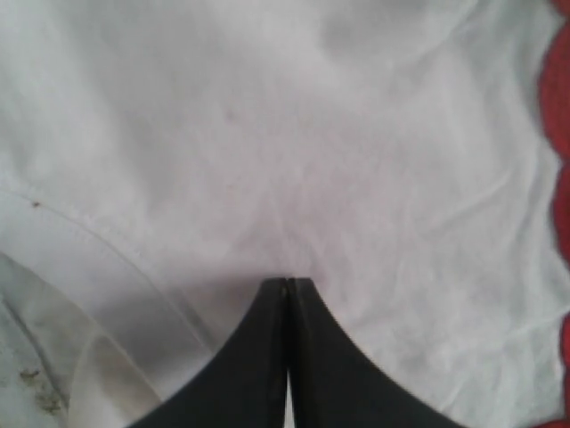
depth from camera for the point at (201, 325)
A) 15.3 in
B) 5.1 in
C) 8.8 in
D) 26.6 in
B) 5.1 in

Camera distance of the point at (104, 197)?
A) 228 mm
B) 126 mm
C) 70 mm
B) 126 mm

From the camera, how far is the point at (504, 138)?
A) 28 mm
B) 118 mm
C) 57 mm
B) 118 mm

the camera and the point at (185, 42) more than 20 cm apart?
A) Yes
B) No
B) No

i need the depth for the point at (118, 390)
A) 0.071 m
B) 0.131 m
B) 0.131 m

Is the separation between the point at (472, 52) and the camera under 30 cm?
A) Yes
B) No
A) Yes

